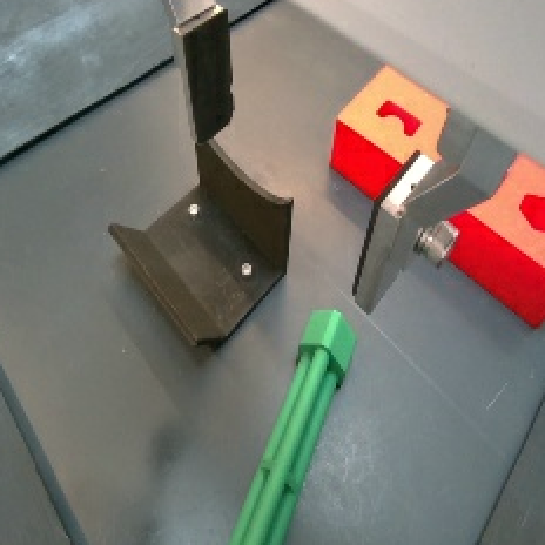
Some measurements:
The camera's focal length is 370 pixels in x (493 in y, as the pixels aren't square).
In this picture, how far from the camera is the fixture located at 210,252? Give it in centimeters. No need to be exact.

around 34cm

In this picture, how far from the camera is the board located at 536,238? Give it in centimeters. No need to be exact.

around 31cm

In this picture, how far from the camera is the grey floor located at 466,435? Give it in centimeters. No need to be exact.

around 28cm

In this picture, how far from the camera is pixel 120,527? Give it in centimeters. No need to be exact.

around 25cm

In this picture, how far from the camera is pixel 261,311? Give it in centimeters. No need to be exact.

around 33cm

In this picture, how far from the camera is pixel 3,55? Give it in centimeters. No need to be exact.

around 39cm

